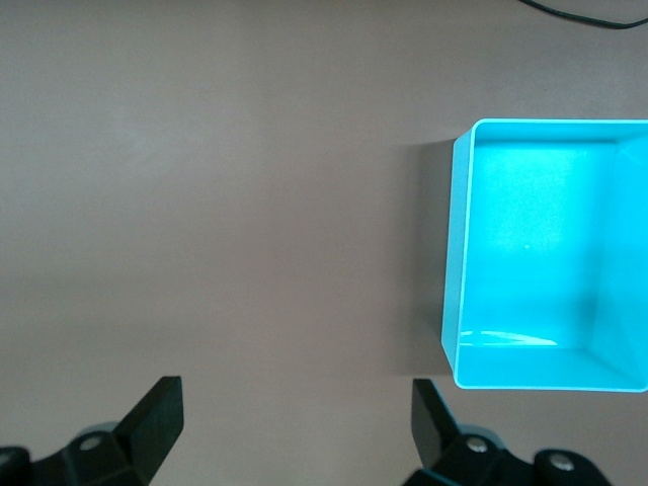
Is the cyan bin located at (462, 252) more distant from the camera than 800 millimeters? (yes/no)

No.

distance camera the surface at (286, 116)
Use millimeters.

537 millimeters.

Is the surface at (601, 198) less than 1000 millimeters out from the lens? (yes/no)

Yes.

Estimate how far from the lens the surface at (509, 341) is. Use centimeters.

57.5 centimeters.

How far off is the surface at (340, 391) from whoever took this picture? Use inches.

23.3 inches.

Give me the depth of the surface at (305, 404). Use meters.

0.598 meters.

